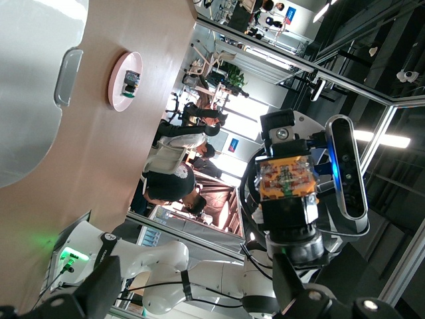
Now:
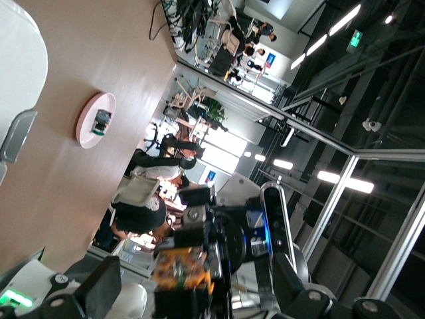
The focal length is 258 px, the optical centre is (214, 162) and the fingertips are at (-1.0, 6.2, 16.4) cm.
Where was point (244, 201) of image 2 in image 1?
[308, 137]
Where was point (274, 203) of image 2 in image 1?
[343, 136]
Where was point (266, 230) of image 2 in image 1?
[334, 163]
